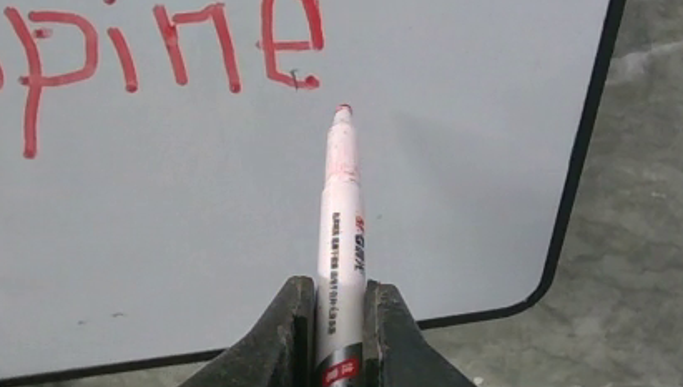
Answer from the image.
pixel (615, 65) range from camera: 37 centimetres
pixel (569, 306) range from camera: 33 centimetres
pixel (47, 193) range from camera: 23 centimetres
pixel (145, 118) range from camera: 22 centimetres
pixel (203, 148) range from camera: 23 centimetres
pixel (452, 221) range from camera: 26 centimetres
